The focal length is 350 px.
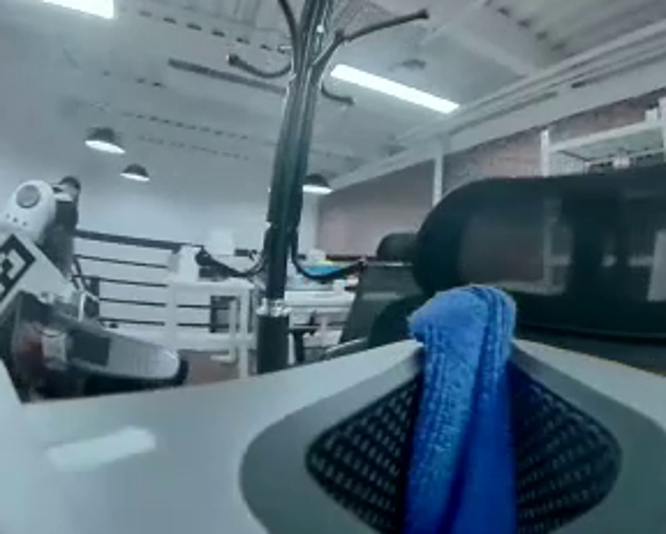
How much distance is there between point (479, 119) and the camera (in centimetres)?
352.7

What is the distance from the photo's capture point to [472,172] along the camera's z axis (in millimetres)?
3823

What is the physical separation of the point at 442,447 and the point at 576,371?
40mm

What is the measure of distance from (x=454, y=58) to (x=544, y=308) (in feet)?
10.634

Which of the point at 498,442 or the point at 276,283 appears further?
the point at 276,283

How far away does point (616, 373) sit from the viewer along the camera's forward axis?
66mm

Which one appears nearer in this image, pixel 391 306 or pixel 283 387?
pixel 283 387

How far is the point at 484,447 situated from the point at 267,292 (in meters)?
0.506

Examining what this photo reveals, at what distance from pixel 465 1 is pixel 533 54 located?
81.1cm

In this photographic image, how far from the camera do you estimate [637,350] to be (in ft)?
0.743

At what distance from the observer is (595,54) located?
1743 mm

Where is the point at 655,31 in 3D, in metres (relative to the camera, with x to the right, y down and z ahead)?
(2.036, -1.510, 1.258)

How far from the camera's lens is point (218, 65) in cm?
346.6

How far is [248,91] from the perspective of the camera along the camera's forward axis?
403.3 centimetres

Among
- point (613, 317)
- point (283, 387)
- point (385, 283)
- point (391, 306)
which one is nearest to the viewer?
point (283, 387)

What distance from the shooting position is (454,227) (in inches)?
14.30

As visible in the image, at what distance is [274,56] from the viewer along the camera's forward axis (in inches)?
135.10

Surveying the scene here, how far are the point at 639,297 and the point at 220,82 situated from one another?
15.051 feet

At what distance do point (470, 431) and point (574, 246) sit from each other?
0.877 feet

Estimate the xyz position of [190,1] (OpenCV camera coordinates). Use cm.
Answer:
(-145.9, -217.1, 266.7)

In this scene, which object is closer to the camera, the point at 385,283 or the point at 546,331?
the point at 546,331

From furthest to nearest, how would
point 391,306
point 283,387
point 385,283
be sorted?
1. point 385,283
2. point 391,306
3. point 283,387

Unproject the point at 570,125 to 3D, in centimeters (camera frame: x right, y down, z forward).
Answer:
(212.2, -124.8, 250.1)
